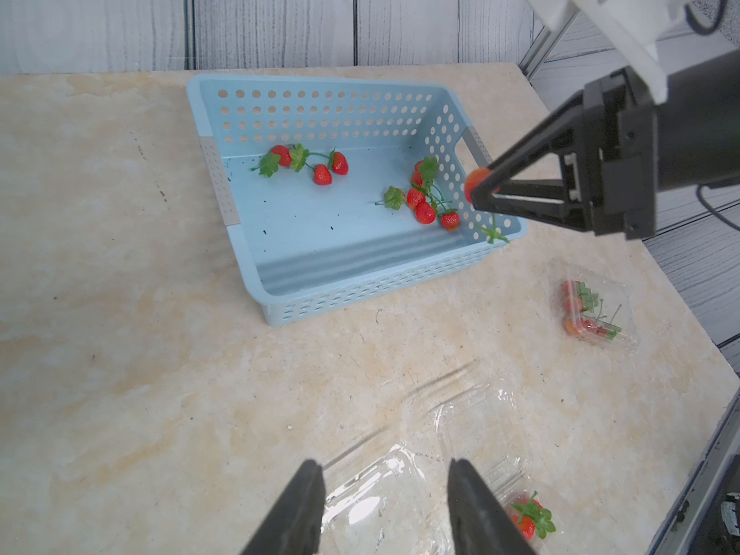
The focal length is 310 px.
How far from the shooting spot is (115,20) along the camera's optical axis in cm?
32.4

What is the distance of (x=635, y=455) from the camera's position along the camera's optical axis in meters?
0.372

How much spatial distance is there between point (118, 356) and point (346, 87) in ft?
1.053

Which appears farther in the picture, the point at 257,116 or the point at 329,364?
the point at 257,116

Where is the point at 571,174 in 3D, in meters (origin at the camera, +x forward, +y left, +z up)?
(0.178, -0.115, 0.055)

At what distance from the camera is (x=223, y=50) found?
38.7cm

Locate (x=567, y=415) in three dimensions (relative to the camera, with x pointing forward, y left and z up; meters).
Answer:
(0.361, -0.235, -0.153)

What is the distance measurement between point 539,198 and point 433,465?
23.6 cm

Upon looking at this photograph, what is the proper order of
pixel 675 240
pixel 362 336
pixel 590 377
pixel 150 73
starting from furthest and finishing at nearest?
pixel 675 240, pixel 590 377, pixel 150 73, pixel 362 336

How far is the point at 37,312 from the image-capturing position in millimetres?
240

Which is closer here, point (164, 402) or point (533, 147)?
point (533, 147)

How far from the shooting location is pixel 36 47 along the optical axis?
311 mm

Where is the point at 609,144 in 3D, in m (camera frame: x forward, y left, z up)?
(0.156, -0.120, 0.062)

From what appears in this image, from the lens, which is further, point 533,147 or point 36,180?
point 36,180

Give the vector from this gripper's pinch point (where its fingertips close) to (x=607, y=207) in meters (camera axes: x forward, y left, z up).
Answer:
(0.063, -0.119, 0.086)

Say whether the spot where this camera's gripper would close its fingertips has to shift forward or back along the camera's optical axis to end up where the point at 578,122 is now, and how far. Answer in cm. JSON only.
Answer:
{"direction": "forward", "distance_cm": 6.0}

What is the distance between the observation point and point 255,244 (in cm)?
31.5

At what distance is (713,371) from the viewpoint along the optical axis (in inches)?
19.33

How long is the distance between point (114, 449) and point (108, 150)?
256 millimetres

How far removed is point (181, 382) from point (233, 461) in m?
0.072

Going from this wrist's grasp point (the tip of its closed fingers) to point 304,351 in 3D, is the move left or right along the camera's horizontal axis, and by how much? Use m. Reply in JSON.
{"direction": "left", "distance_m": 0.062}

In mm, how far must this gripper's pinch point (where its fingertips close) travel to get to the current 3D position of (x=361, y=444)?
200

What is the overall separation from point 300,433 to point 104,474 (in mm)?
135

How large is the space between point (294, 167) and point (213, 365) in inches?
8.42

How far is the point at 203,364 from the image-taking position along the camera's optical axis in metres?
0.260

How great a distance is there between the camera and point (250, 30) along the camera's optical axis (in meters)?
0.387

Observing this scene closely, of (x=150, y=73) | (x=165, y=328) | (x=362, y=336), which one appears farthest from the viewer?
(x=150, y=73)
